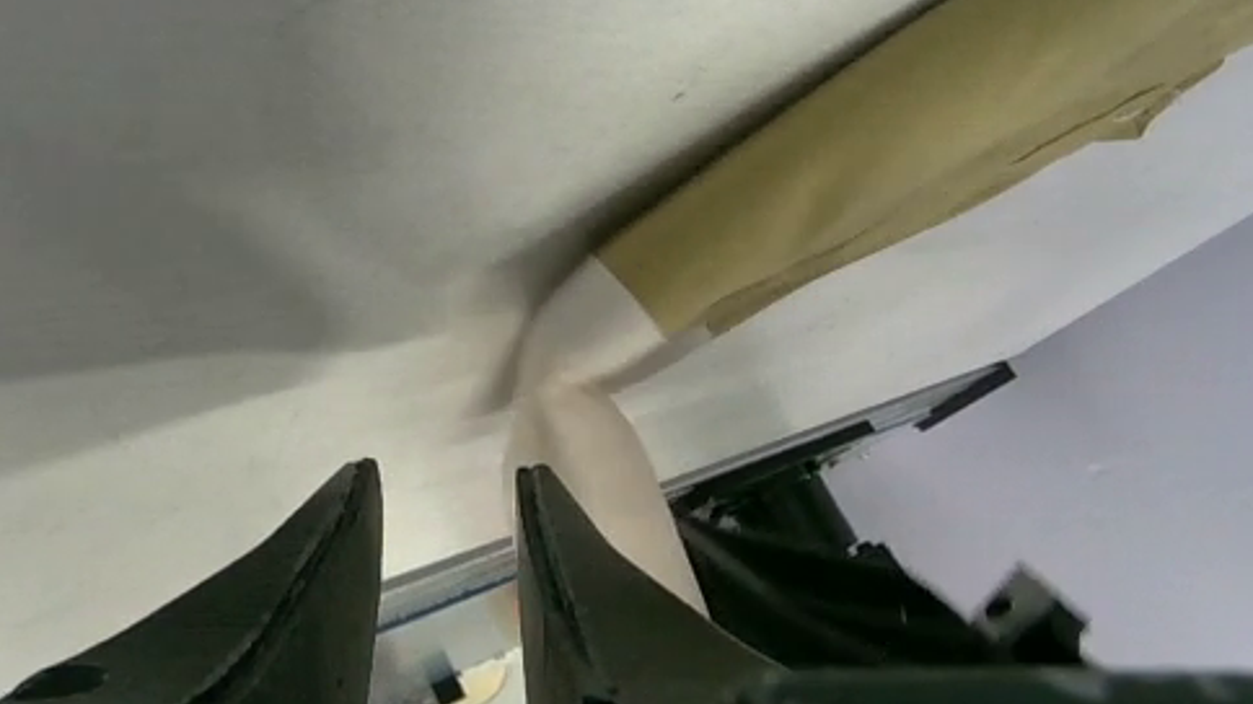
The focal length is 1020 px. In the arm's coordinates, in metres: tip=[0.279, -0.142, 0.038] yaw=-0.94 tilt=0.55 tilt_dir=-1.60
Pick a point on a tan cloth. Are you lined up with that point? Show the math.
Tan cloth: at (1070, 42)
Going straight down, the gripper lands at: (378, 324)
Error right in the picture ≈ 0.106 m
Error up in the picture ≈ 0.024 m
Picture right, in the arm's axes = (cos(yaw), sin(yaw)) = (cos(-0.94), sin(-0.94)) = (0.590, -0.808)
Picture up, in the arm's axes = (-sin(yaw), cos(yaw)) = (0.808, 0.590)
Move = error right × picture right + error up × picture up = 0.106 × (0.590, -0.808) + 0.024 × (0.808, 0.590) = (0.082, -0.071) m
Target = tip + move = (0.279, -0.142) + (0.082, -0.071) = (0.361, -0.213) m
Distance to move = √(0.082² + (-0.071)²) = 0.108 m
Lined up (within 0.02 m)? 0.108 ≥ 0.02, so no
